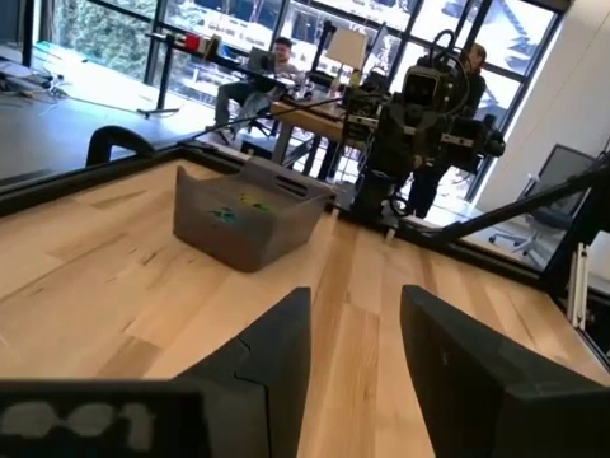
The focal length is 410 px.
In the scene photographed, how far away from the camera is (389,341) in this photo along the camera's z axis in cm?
43.3

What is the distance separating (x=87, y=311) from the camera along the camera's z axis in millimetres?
340

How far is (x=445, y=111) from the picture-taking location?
1.848 feet

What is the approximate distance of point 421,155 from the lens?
543mm

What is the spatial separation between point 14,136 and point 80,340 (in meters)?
3.114

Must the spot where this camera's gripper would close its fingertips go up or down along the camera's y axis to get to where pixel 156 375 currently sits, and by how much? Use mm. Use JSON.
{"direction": "down", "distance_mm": 87}

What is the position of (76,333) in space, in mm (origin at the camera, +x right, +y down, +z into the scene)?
(-172, 79, 316)

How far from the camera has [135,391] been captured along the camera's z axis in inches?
1.43

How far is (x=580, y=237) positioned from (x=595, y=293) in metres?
0.128

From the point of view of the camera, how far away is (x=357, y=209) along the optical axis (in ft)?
2.440

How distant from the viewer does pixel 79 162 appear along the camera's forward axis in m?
2.769

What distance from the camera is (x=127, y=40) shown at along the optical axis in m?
4.521

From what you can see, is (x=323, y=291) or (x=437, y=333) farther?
(x=323, y=291)

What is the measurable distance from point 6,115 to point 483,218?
11.621 feet

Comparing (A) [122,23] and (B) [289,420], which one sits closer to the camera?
(B) [289,420]

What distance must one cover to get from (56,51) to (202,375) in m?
5.734

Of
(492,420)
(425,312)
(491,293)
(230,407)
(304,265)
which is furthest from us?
(491,293)

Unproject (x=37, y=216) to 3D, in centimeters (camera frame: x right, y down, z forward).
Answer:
(-28.2, -1.3, 44.3)

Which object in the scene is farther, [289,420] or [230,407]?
[289,420]

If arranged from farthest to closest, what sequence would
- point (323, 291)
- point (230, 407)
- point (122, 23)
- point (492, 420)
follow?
point (122, 23) > point (323, 291) > point (492, 420) > point (230, 407)

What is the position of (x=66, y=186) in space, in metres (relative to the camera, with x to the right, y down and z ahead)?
(-0.289, -0.052, 0.510)

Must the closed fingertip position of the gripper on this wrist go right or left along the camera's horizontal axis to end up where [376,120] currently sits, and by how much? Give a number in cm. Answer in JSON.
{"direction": "right", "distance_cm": 8.7}

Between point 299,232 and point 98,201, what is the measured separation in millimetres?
254

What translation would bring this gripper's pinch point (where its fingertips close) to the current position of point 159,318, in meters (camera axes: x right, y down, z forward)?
(-0.140, 0.057, 0.250)

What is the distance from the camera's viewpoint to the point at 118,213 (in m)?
0.508

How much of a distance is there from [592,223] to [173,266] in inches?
27.18

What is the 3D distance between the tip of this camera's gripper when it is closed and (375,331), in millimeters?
351
